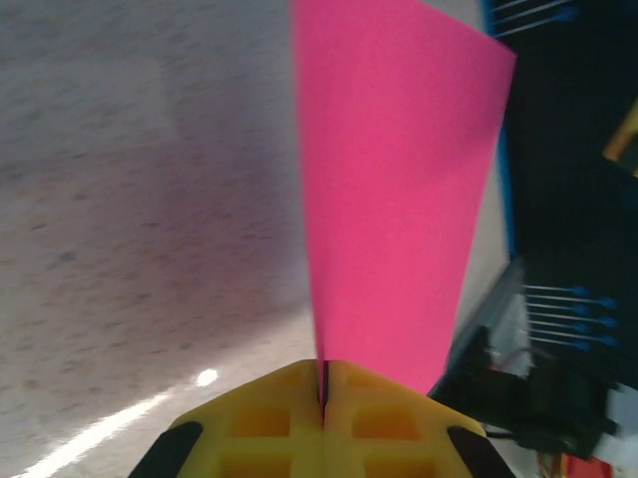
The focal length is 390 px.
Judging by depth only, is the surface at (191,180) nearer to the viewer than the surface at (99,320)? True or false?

false

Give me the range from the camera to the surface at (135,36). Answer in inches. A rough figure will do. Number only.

7

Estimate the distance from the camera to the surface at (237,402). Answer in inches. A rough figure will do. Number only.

3

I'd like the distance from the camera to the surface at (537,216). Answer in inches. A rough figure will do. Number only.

26

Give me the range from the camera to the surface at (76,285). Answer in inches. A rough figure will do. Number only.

7

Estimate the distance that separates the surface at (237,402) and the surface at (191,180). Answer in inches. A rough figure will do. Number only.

6

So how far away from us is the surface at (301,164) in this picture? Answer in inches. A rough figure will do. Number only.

11

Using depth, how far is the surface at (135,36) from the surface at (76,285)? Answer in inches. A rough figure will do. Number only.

5

